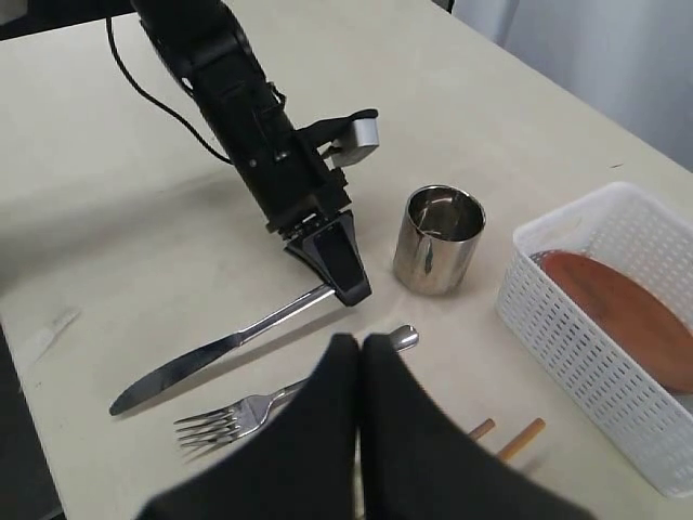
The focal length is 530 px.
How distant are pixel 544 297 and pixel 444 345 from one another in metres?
0.093

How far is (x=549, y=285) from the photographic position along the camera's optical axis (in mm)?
391

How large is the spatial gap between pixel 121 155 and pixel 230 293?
0.218 meters

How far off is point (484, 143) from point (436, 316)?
0.839 ft

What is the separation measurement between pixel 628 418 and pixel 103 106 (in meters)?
0.601

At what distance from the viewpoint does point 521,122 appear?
65.9 centimetres

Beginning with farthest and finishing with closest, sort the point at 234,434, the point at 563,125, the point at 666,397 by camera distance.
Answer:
the point at 563,125, the point at 234,434, the point at 666,397

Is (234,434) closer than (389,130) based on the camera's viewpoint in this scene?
Yes

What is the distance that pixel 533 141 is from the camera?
0.637 m

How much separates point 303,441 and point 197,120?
1.928 ft

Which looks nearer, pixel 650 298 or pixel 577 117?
pixel 650 298

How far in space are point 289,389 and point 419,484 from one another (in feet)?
1.189

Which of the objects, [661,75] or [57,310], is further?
[661,75]

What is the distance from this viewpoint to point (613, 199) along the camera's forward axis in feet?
1.542

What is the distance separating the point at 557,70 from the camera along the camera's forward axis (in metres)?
1.054

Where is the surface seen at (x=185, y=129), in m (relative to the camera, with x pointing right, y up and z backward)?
(-0.180, 0.123, -0.603)

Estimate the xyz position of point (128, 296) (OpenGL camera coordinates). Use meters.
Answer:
(-0.184, -0.049, -0.455)

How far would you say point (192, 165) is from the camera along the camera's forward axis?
0.565 metres

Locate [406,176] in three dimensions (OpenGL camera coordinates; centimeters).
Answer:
(6.6, 6.9, -58.1)

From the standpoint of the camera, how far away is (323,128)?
0.377m

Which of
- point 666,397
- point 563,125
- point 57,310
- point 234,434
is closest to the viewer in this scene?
point 666,397

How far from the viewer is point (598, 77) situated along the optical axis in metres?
0.992

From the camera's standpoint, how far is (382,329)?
0.453 metres
